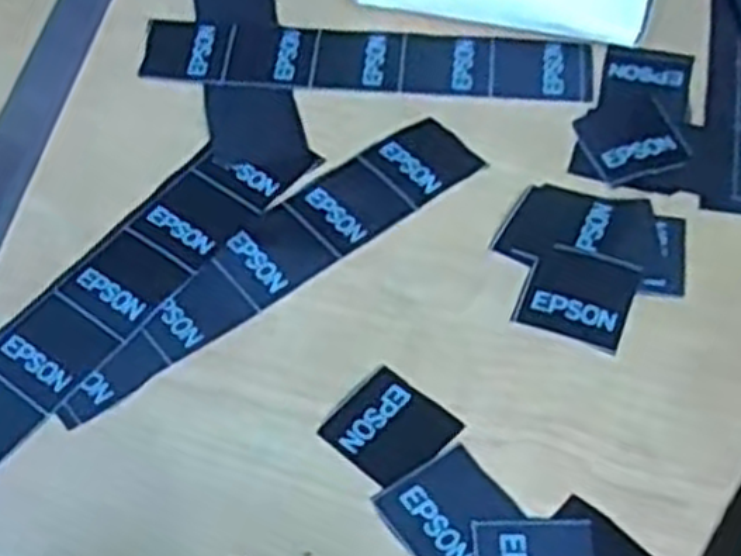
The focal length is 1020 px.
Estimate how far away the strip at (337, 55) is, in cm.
46.7
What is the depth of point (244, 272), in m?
0.408
